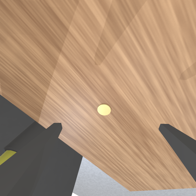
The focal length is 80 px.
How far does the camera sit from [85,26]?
0.312 feet

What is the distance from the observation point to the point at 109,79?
0.120 m

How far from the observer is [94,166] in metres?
2.191

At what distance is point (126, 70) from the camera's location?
11.0cm

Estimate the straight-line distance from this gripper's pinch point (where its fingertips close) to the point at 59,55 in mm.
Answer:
113

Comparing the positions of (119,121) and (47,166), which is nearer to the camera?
(119,121)

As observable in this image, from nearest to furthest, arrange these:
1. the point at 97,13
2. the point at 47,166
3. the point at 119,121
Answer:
the point at 97,13
the point at 119,121
the point at 47,166

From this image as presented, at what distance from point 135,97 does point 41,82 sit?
0.154 meters

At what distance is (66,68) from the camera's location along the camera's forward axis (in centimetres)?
12.2

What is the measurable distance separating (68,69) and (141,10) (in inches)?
4.12

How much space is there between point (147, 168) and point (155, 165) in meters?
0.025

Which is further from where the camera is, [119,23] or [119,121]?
[119,121]

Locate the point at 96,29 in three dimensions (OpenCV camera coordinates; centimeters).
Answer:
(-0.1, -7.8, 9.5)

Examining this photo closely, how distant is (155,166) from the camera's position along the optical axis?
20.5 cm

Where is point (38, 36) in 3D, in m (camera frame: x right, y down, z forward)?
(-0.076, -0.079, 0.107)

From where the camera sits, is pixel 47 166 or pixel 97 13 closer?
pixel 97 13

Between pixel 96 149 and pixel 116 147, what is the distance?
4.9 centimetres

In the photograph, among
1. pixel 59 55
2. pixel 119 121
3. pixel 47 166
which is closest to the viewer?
pixel 59 55

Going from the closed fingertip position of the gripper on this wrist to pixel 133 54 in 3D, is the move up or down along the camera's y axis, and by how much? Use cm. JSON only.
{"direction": "up", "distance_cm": 8.3}

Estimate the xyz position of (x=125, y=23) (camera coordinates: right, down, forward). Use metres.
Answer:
(0.029, -0.079, 0.088)

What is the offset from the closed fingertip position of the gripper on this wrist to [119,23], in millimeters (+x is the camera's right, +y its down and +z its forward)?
(9, -110, -2)

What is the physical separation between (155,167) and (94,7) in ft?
1.070

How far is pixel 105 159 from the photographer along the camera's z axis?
0.224 m

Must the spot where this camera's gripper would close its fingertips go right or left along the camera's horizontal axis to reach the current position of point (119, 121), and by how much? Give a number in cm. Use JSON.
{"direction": "right", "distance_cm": 2.7}

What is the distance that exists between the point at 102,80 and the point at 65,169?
2.046 ft

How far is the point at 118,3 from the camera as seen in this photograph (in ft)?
0.270

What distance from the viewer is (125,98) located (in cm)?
12.9
